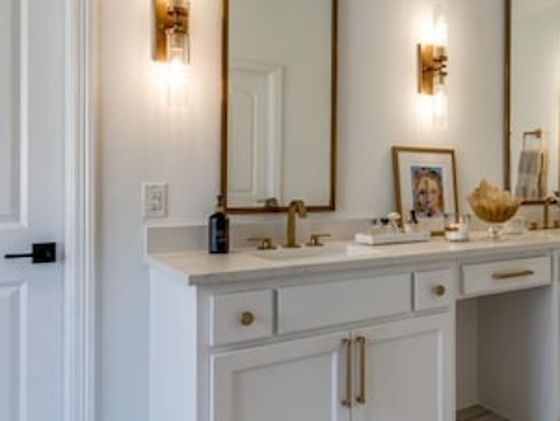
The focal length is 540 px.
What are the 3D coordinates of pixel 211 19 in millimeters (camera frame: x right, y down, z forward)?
(-249, -742, 2134)

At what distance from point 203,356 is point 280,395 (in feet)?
0.93

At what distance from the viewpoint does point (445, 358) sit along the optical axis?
2.00 m

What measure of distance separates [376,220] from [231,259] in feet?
2.74

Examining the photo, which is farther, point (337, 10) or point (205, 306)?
point (337, 10)

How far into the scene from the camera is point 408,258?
6.17 ft

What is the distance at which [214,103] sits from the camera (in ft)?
7.08

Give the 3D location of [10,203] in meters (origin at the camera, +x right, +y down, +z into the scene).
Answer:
(-0.86, -0.03, 2.01)

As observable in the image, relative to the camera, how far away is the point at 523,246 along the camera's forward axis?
2145mm

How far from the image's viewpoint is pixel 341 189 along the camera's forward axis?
2.43 metres

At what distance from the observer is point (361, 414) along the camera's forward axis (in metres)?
1.84

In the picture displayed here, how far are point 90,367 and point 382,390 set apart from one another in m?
1.00

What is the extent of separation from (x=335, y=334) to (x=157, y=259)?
65cm

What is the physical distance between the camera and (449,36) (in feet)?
8.69

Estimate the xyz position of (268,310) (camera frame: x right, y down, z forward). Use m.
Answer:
(-0.02, 0.30, 1.68)

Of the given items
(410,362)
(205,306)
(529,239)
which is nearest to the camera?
(205,306)

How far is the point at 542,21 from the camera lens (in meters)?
2.90

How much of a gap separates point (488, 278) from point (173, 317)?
3.96 feet

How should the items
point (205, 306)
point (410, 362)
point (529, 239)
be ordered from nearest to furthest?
point (205, 306), point (410, 362), point (529, 239)

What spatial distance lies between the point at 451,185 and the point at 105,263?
1.61 meters

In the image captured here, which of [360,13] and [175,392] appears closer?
[175,392]

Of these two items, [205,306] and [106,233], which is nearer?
[205,306]

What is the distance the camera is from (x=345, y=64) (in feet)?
7.89
